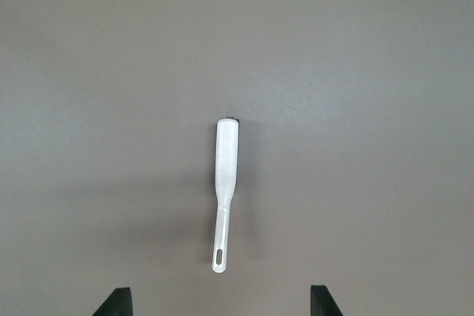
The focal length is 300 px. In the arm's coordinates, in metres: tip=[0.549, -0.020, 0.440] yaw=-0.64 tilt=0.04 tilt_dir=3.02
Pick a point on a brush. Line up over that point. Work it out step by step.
Brush: pixel (224, 179)
Going straight down, the gripper lands at: (241, 181)
Error right in the image ≈ -0.028 m
Error up in the image ≈ 0.010 m
Image right, in the arm's axes = (cos(yaw), sin(yaw)) = (cos(-0.64), sin(-0.64)) = (0.802, -0.597)
Image up, in the arm's axes = (-sin(yaw), cos(yaw)) = (0.597, 0.802)
Move = error right × image right + error up × image up = -0.028 × (0.802, -0.597) + 0.010 × (0.597, 0.802) = (-0.016, 0.025) m
Goal = tip + move = (0.549, -0.020) + (-0.016, 0.025) = (0.533, 0.005) m
Distance to move = √((-0.016)² + 0.025²) = 0.030 m
Lined up to begin with (within 0.02 m)? 0.030 ≥ 0.02, so no
